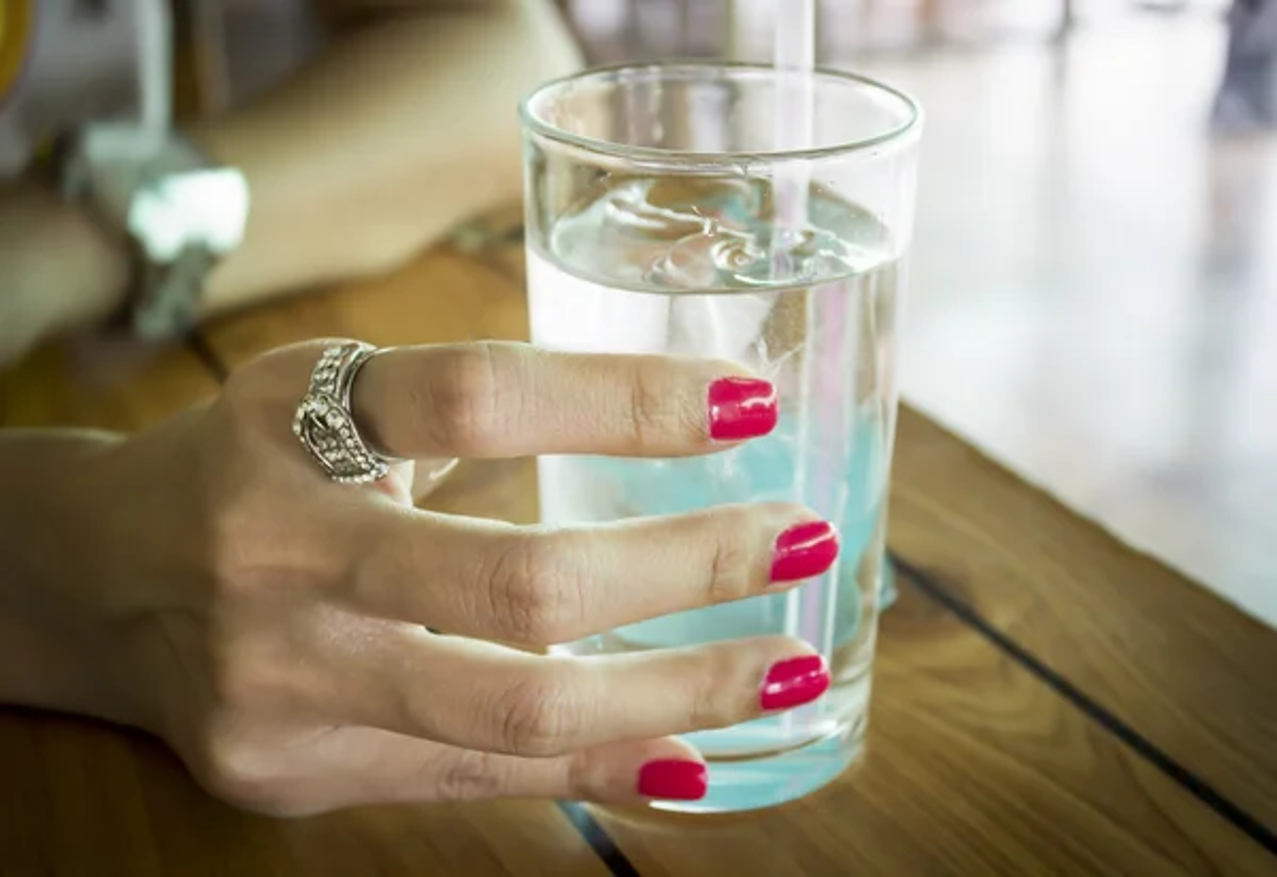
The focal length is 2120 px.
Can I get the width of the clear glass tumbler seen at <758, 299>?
The estimated width of the clear glass tumbler seen at <758, 299> is 61 millimeters.

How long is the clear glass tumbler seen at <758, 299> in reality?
The actual length of the clear glass tumbler seen at <758, 299> is close to 126 millimeters.

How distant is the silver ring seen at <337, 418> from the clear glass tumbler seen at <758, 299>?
The distance of the clear glass tumbler seen at <758, 299> from the silver ring seen at <337, 418> is about 72 millimeters.

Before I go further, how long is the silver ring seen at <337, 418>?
The estimated length of the silver ring seen at <337, 418> is 22 millimeters.

